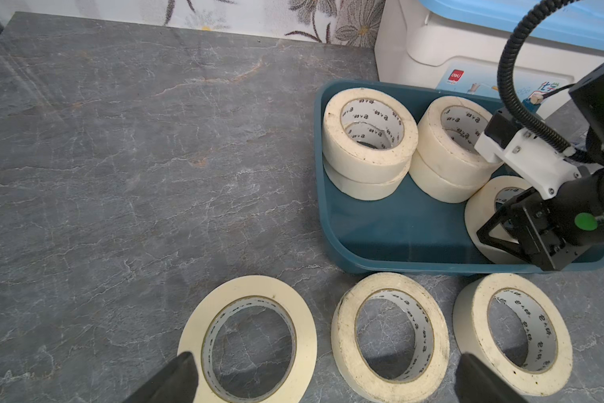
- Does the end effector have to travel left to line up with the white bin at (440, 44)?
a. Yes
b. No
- b
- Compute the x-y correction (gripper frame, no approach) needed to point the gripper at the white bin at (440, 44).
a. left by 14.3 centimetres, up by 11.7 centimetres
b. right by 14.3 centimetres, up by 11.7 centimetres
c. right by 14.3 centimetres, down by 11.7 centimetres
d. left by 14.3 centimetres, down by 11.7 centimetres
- b
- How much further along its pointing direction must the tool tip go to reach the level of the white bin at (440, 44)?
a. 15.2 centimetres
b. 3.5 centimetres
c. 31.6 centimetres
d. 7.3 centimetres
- c
